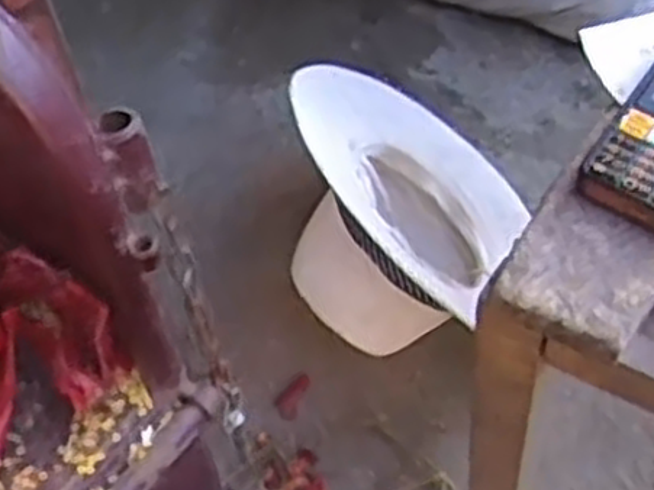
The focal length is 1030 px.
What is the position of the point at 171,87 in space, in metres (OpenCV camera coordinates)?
(-0.171, -0.176, 1.197)

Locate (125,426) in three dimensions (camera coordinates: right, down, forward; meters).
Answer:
(-0.094, 0.086, 0.496)

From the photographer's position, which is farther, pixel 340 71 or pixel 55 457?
pixel 340 71

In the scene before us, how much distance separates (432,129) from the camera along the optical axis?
1.024 m

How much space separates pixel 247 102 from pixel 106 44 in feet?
0.714

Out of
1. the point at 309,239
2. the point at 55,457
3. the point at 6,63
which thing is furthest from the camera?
the point at 309,239

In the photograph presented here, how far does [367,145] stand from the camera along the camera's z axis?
3.007ft

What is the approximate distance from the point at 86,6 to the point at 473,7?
1.492 feet

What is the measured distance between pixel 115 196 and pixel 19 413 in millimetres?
155

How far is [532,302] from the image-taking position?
1.538 ft

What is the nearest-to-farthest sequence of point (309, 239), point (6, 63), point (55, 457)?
1. point (6, 63)
2. point (55, 457)
3. point (309, 239)

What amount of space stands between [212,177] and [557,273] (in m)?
0.664

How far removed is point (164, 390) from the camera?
19.84 inches

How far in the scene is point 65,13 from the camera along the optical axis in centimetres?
125.3

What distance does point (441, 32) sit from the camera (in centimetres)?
118.2

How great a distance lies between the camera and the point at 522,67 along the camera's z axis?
1.147m

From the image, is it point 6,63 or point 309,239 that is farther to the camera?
point 309,239

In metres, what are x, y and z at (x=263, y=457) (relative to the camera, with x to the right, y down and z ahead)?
(-0.054, 0.184, 0.897)

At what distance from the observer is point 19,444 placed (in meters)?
0.493

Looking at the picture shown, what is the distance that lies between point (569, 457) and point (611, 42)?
0.434 meters

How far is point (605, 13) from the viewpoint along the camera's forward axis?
3.685 feet

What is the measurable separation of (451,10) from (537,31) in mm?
105
